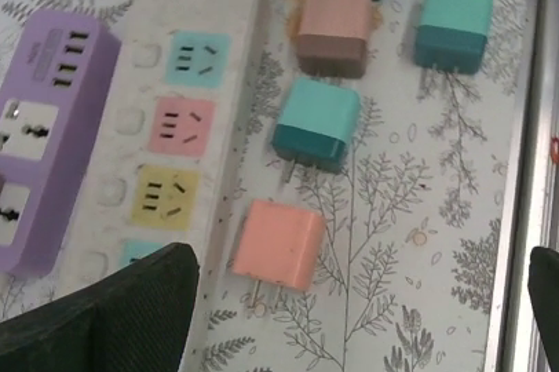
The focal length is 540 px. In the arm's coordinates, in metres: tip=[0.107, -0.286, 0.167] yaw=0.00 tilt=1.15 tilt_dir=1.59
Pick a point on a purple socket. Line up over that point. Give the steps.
Purple socket: pixel (25, 152)
Where the gripper would land: (381, 301)
Offset right in the picture ≈ -0.201 m
Offset up in the picture ≈ 0.082 m
Picture right, in the arm's axes = (cos(yaw), sin(yaw)) = (cos(0.00), sin(0.00)) = (1.000, 0.000)
Picture up, in the arm's axes = (-sin(yaw), cos(yaw)) = (0.000, 1.000)
Move = offset right * picture right + offset up * picture up = -0.201 * (1.000, 0.000) + 0.082 * (0.000, 1.000) = (-0.201, 0.082) m
Target = tip + move = (0.107, -0.286) + (-0.201, 0.082) = (-0.094, -0.204) m
Length of the move = sqrt((-0.201)^2 + 0.082^2) = 0.217 m
Lined up before moving (within 0.02 m)? 0.217 >= 0.02, so no
